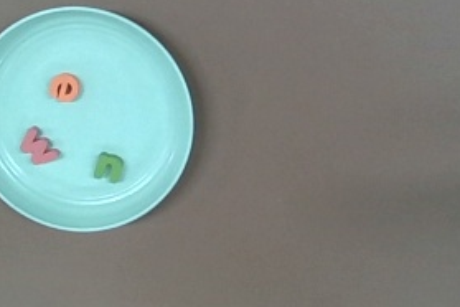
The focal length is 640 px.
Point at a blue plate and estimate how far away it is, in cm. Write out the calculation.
Position in the image: (132, 111)
Edge pixels: (79, 7), (79, 230)
Size in pixels = 230 − 7 = 223 px
Physical size ≈ 19.7 cm
Depth = focal length × physical size ÷ size in pixels = 640 × 19.7 ÷ 223 = 56.5 cm
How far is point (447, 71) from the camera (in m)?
0.540
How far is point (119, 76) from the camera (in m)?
0.553
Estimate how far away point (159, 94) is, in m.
0.553
